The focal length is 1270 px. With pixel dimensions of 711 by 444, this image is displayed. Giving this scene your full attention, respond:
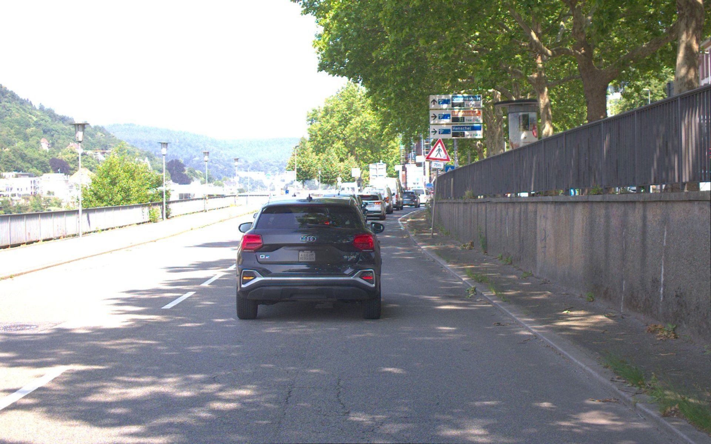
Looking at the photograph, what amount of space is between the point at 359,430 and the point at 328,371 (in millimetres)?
2752

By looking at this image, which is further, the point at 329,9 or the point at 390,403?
the point at 329,9

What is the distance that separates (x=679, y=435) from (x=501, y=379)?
9.64 feet

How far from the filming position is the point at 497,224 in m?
30.1

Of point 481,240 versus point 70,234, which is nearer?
point 481,240

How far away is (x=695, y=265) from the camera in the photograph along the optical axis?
481 inches

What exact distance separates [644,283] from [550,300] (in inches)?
130

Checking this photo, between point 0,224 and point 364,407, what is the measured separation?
2780cm

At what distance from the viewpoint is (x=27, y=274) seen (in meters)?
26.7

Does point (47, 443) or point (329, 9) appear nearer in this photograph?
point (47, 443)

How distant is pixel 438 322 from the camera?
15.3 meters

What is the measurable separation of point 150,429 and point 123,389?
167 cm

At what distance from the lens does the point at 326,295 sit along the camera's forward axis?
585 inches

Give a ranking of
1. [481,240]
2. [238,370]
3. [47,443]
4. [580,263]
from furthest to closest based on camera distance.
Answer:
[481,240], [580,263], [238,370], [47,443]

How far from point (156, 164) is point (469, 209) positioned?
36.3 metres

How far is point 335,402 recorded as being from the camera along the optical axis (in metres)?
9.50

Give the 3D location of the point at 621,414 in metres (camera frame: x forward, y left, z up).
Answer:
(8.86, -1.87, -1.37)

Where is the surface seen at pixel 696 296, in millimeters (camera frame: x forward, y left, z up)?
(12104, -3277, -749)

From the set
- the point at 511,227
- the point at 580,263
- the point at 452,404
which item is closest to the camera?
the point at 452,404

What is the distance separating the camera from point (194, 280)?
2300 cm

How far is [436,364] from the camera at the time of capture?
11417 mm

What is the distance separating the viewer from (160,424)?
8.46m

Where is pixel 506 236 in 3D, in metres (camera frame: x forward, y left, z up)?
(28.23, -3.41, -0.41)
